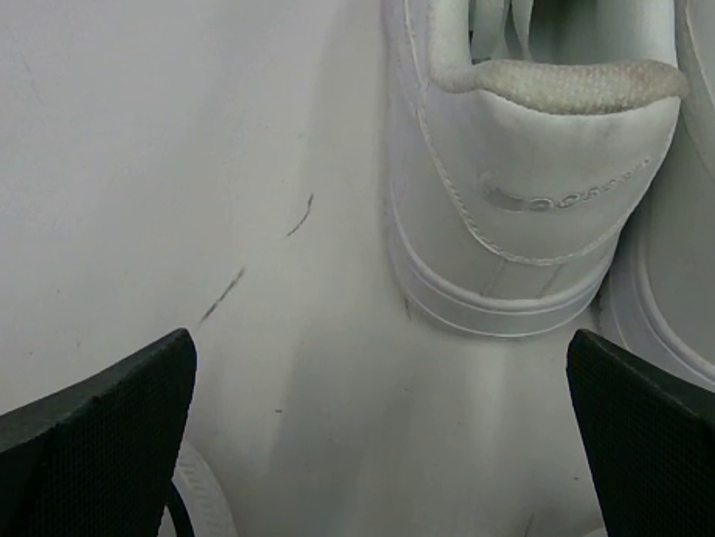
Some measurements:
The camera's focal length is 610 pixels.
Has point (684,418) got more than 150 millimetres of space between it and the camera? No.
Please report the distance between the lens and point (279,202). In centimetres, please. About 23.4 centimetres.
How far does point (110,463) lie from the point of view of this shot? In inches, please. About 4.2 inches.
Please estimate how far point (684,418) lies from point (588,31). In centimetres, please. About 12.7 centimetres.
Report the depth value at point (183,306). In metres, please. About 0.217 metres.
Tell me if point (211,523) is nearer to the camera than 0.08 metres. No.
